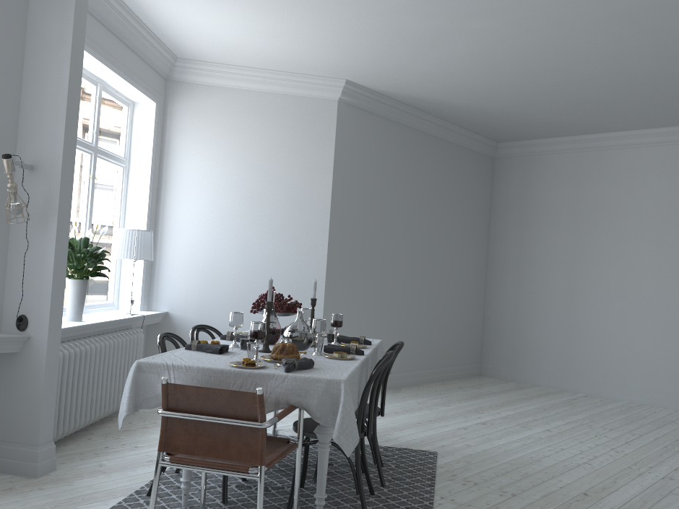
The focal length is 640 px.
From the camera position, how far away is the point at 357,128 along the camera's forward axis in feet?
23.0

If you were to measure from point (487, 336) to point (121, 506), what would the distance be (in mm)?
6596

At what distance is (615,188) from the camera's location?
26.6 feet

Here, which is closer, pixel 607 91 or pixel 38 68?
pixel 38 68

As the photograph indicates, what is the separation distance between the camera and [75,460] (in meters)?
4.20

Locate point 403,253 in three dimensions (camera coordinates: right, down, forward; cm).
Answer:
(77, -1, 773)

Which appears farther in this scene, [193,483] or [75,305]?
[75,305]

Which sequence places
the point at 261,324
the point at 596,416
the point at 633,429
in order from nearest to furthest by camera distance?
the point at 261,324, the point at 633,429, the point at 596,416

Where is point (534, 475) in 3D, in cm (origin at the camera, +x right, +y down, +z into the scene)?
(138, 157, 451)

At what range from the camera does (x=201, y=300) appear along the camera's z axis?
6495 mm

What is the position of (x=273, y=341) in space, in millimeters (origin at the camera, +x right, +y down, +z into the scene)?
(-427, 565, 4151)

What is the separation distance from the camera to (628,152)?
8.04 m

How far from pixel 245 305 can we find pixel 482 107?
351 centimetres

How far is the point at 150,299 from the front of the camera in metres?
6.41

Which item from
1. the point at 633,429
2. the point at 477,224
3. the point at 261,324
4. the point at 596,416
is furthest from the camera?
the point at 477,224

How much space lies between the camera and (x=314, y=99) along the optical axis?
674 centimetres

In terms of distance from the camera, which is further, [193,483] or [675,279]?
[675,279]

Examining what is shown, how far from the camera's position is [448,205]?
27.7ft

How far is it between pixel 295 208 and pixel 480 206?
135 inches

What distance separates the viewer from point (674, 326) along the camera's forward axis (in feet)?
24.7

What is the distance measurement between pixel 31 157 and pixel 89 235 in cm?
121

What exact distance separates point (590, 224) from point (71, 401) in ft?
21.5

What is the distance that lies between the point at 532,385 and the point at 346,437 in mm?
6330
